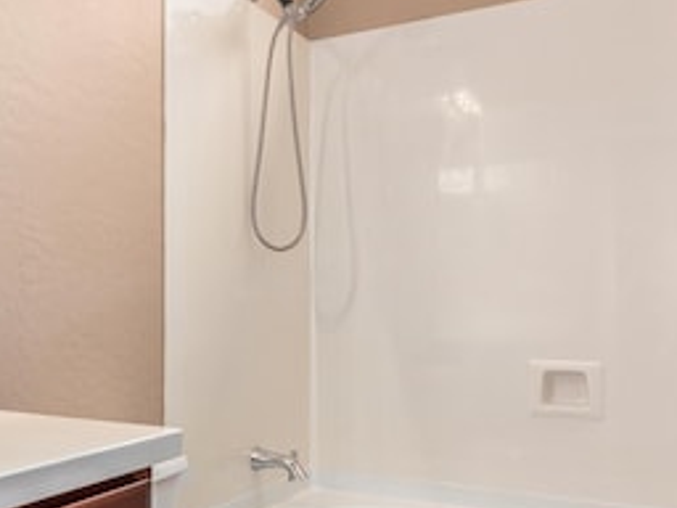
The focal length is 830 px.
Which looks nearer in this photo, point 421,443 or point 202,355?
point 202,355

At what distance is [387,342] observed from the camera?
264cm

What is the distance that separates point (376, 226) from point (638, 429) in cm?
93

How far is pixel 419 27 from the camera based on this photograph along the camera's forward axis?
265cm

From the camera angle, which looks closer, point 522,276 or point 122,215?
point 122,215

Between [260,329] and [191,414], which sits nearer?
[191,414]

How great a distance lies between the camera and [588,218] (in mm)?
2466

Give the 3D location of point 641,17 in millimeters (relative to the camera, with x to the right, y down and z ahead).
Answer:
(784, -628, 2450)

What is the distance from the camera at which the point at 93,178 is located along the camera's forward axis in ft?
5.61

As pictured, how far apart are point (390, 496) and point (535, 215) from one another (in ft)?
3.09

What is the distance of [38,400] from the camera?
1.52 metres

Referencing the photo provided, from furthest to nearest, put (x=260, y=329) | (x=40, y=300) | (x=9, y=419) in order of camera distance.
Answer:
(x=260, y=329) > (x=40, y=300) > (x=9, y=419)

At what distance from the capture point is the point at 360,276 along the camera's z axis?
8.82ft

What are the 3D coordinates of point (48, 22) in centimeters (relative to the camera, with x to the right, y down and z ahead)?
(-58, -46, 160)

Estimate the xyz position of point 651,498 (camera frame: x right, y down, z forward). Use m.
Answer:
(0.81, 0.66, 2.36)

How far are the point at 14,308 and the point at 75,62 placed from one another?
542 millimetres

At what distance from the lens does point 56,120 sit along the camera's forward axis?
5.28ft

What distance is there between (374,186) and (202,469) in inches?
42.7

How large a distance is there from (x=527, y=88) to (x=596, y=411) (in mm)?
928

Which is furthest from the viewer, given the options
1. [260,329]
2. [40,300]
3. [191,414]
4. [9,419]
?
[260,329]

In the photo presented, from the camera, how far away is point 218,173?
221 cm

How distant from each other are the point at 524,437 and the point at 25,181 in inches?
63.7

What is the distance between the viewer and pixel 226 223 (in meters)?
2.24
